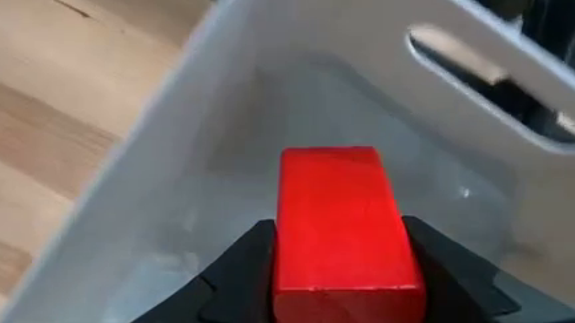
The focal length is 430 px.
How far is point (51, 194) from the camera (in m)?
0.17
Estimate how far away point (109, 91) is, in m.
0.17
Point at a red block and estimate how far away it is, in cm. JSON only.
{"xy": [344, 261], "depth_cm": 8.6}
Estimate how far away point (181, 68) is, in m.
0.09
